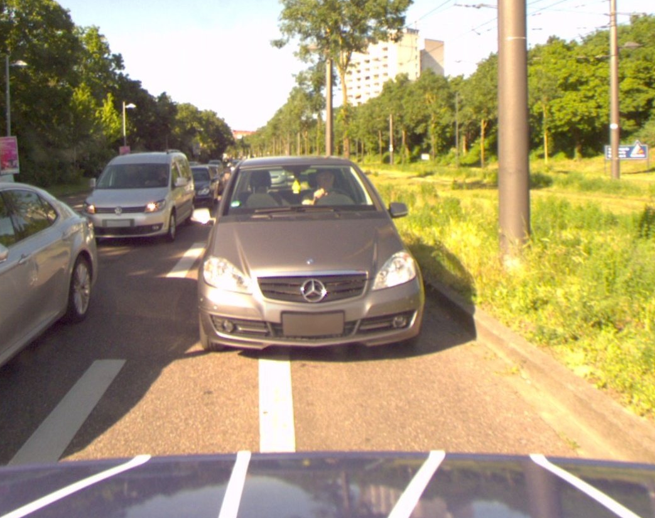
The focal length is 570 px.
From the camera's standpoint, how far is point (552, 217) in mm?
11118

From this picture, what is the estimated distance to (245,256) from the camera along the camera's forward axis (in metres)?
4.54

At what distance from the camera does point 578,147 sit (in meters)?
53.3

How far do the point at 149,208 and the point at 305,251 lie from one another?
6486 millimetres

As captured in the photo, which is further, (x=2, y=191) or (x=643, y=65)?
(x=643, y=65)

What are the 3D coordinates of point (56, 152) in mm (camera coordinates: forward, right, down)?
(38676, -20035, -7574)

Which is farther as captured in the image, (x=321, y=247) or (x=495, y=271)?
(x=495, y=271)

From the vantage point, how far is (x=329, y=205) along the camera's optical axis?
6.11 meters

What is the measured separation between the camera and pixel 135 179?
12.2 m

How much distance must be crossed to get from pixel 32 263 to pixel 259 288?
78.2 inches

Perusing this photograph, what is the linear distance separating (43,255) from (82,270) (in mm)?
1013

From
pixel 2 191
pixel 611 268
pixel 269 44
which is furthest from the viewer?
pixel 2 191

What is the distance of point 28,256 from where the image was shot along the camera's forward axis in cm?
444

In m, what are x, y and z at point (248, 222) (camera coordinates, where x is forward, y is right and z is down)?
(6.07, -0.90, -0.40)

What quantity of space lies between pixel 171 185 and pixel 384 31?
8.99 m

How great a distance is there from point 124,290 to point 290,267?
13.2ft

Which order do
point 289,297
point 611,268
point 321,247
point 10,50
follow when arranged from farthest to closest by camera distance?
point 10,50
point 611,268
point 321,247
point 289,297

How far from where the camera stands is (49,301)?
4753mm

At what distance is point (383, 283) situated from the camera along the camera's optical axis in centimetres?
449

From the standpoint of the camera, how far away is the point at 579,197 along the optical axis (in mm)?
20667

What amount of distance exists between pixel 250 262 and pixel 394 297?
44.6 inches

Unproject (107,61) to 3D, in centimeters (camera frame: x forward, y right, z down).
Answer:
(5003, -2136, -1859)

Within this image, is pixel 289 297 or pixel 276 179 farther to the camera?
pixel 276 179
